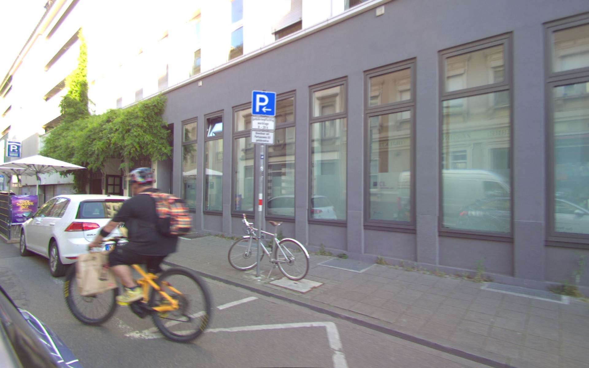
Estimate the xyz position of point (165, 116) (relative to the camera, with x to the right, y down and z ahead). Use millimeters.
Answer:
(-4804, -2474, 11779)

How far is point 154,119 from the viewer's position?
11803mm

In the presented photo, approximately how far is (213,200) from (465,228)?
4551mm

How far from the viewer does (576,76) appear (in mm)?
4260

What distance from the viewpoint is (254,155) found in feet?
27.7

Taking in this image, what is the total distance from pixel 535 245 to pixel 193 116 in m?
9.63

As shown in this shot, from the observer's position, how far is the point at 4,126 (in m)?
39.7

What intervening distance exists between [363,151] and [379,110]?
2.79 feet

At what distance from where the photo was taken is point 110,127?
12.2 meters

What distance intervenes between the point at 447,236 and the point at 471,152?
1481 mm

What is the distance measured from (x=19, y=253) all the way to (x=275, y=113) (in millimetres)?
6750

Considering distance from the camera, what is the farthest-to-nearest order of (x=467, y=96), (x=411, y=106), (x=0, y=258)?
1. (x=0, y=258)
2. (x=411, y=106)
3. (x=467, y=96)

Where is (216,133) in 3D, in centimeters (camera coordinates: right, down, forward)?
(-254, -167, 1064)

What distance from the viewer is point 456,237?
5.17 m

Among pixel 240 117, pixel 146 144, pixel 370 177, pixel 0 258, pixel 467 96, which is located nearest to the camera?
pixel 467 96

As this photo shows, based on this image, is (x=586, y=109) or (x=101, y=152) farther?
(x=101, y=152)

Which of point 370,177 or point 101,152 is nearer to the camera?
point 370,177

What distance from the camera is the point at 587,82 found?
178 inches

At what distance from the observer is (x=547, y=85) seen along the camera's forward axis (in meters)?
4.42

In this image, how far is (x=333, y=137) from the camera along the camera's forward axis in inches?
299

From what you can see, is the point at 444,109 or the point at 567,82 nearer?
the point at 567,82

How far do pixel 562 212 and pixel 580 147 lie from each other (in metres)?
1.05

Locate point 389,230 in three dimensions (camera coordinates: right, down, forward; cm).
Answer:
(193, 89, 594)
